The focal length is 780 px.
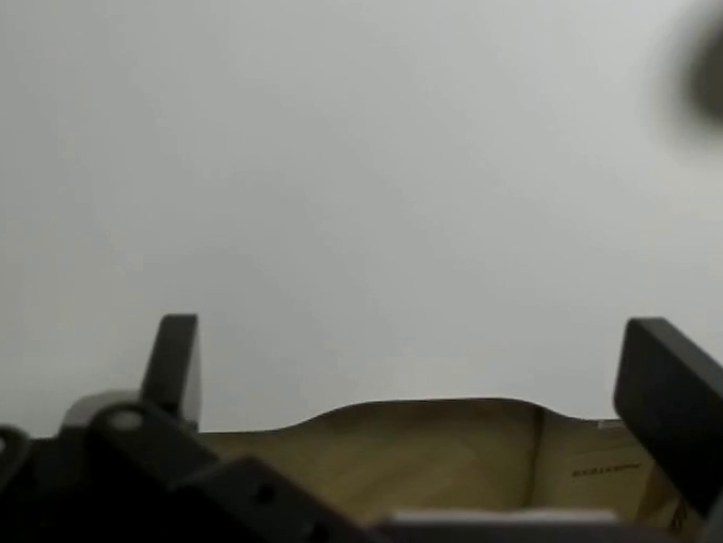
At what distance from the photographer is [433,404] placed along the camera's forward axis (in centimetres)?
75.6

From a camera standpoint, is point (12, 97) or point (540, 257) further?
point (540, 257)

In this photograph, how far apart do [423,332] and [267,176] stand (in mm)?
187

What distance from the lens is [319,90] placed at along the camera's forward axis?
47.6 centimetres

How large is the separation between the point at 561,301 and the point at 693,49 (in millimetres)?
201

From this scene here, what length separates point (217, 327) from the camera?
577 millimetres

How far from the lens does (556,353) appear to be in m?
0.65

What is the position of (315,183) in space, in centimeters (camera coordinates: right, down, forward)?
(-3.1, -5.8, 51.6)

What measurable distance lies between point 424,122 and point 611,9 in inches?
4.89

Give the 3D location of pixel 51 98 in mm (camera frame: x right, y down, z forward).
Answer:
(-185, -103, 448)

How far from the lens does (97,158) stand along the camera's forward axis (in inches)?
18.77

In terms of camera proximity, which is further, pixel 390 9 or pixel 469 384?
pixel 469 384

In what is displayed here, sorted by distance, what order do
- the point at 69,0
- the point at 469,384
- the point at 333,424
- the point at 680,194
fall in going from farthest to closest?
the point at 333,424
the point at 469,384
the point at 680,194
the point at 69,0

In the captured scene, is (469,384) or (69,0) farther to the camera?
(469,384)

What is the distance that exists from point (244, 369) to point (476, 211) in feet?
0.70

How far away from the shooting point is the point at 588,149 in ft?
1.76

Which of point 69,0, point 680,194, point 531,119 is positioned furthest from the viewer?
point 680,194

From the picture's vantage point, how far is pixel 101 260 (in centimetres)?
52.5

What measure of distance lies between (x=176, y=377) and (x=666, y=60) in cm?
45.9

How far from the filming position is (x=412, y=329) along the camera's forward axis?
60.9 centimetres

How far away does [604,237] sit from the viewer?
58.4 cm

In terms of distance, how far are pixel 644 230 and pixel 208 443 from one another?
384 millimetres

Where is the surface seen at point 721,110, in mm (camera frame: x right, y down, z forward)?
(230, -104, 534)
